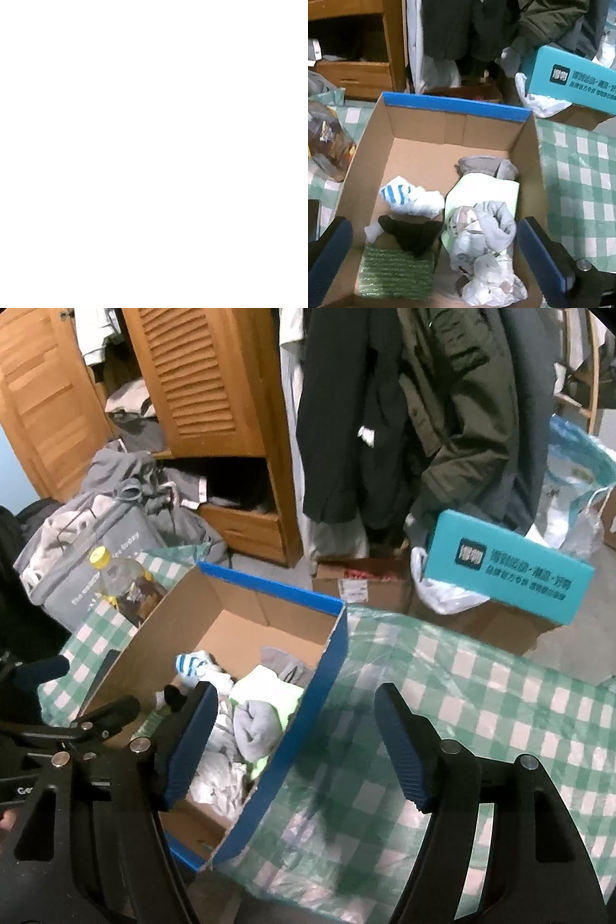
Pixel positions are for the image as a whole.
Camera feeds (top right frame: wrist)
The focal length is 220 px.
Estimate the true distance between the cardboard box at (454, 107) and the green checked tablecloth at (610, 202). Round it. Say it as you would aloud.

Fourteen inches

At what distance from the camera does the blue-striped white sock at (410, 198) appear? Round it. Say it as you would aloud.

Twelve inches

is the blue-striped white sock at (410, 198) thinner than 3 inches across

Yes

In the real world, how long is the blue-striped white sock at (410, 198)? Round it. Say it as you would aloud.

Four inches

